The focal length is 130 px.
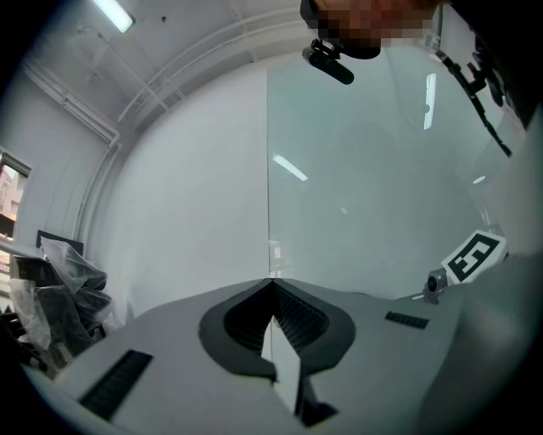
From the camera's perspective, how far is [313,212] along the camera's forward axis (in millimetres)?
273

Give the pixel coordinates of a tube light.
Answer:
(113, 14)

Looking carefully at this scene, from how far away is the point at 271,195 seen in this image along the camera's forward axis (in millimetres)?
322

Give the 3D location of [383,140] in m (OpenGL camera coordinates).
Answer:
(0.274, 0.189, -0.235)

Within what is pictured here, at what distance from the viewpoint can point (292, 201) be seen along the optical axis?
29.7cm

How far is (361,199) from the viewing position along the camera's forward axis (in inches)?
9.41

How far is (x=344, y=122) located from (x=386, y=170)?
0.175 meters

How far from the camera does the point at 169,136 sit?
875 mm

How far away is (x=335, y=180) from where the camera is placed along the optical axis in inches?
10.51

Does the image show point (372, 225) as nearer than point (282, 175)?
Yes

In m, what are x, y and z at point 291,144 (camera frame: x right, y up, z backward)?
(0.051, 0.204, -0.333)

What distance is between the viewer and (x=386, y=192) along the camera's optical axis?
0.220m

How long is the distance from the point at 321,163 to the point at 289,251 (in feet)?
0.727

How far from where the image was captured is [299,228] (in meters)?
0.278

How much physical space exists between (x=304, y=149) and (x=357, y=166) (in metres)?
0.140

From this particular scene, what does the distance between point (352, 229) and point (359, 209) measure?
4.5 cm

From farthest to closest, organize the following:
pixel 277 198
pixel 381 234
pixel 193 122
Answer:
pixel 193 122 > pixel 277 198 > pixel 381 234

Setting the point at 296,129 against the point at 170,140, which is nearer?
the point at 296,129
